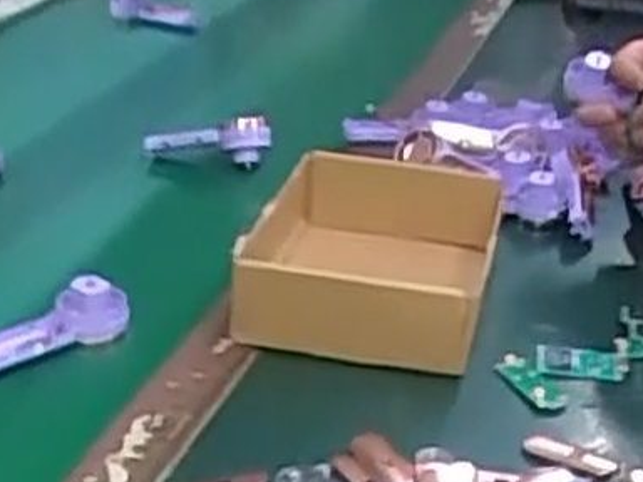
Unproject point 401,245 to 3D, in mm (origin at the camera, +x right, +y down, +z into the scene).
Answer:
(52, 3, 816)

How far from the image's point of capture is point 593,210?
0.853 metres

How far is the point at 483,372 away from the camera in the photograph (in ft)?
2.270

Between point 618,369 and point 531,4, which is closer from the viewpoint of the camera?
point 618,369

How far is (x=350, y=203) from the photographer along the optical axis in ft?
2.612

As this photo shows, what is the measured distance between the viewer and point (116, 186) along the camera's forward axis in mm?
935

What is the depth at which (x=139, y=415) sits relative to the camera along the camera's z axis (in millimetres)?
636

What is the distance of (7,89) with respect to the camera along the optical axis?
116.0 centimetres

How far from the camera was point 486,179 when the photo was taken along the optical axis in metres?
0.842

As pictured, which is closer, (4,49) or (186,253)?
(186,253)

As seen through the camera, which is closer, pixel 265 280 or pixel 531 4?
pixel 265 280

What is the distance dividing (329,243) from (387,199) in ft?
0.175

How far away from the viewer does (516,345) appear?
0.740 m

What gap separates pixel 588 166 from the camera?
89.8 cm

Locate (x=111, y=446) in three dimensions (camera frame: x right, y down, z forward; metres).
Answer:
(-0.099, 0.098, 0.614)

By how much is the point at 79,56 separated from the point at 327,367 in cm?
61.4

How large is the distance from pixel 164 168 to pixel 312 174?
175 mm

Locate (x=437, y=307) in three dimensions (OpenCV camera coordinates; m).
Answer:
(0.062, 0.035, 0.665)

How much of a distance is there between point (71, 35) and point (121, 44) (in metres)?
0.048

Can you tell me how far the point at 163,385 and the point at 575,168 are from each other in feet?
1.218

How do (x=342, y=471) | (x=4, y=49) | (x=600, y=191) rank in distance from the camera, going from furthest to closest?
(x=4, y=49) > (x=600, y=191) > (x=342, y=471)

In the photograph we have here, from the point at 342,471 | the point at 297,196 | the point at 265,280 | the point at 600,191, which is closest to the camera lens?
the point at 342,471

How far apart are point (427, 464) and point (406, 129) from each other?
401mm
